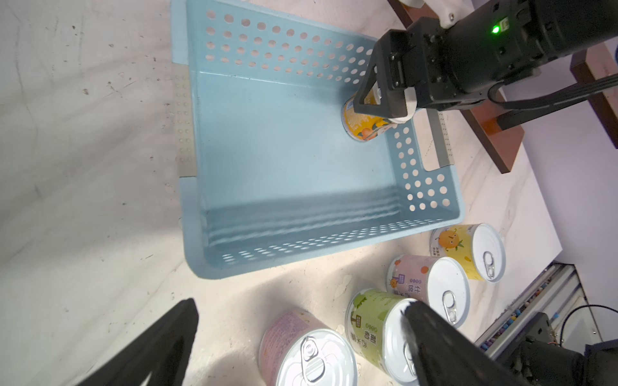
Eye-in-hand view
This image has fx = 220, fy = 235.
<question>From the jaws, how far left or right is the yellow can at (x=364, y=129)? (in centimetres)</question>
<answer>Right: 8.2 centimetres</answer>
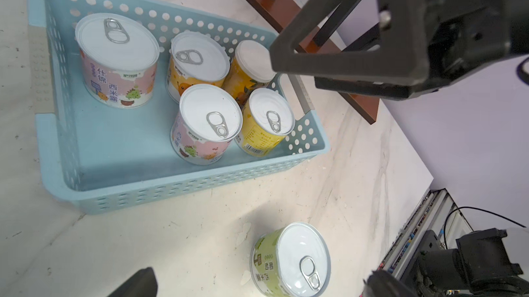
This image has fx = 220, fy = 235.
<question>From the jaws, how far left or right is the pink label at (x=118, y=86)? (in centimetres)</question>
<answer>Left: 15.7 centimetres</answer>
